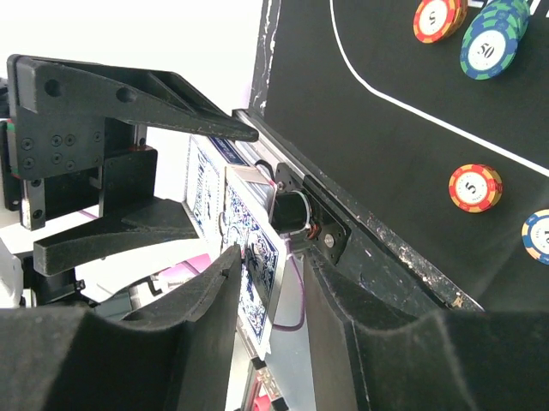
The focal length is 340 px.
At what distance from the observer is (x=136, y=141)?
20.4 cm

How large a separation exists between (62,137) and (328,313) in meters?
0.162

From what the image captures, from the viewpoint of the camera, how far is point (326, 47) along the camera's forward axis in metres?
0.438

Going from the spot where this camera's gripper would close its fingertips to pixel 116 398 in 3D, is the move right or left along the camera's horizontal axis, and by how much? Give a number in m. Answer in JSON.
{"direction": "left", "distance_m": 0.018}

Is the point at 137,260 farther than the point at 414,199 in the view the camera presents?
Yes

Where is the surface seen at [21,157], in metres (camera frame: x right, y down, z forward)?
(-0.123, -0.025, 0.161)

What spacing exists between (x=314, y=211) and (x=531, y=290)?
0.965 ft

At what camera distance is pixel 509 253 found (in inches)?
10.87

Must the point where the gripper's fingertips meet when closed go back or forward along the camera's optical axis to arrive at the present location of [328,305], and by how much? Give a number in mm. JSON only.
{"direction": "back", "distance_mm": 67}

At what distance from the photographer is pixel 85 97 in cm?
15.6

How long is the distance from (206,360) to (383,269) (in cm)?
37.3

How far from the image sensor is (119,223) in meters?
0.202

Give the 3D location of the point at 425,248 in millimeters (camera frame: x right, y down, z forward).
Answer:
(156, 42, 349)

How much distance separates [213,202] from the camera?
184mm

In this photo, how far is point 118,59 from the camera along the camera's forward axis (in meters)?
0.567

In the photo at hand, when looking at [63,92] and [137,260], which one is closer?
[63,92]

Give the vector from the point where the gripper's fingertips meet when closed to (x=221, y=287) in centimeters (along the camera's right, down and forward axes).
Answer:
(-1.4, 0.3, -5.4)

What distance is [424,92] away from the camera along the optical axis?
12.73 inches

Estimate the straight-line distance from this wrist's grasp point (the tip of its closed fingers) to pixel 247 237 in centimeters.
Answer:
1.3

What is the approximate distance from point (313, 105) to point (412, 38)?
0.176 meters

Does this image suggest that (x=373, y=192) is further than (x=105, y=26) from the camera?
No

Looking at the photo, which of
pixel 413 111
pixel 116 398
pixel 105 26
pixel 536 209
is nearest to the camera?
pixel 116 398

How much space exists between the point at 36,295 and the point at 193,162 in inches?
13.02

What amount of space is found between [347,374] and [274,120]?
0.557 m

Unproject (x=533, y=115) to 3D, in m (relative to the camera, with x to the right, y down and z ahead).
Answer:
(0.192, -0.070, 0.247)

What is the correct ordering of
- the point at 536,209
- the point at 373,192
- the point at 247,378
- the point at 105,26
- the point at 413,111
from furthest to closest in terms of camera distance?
the point at 247,378 > the point at 105,26 > the point at 373,192 > the point at 413,111 > the point at 536,209

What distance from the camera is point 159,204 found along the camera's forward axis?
0.220 metres
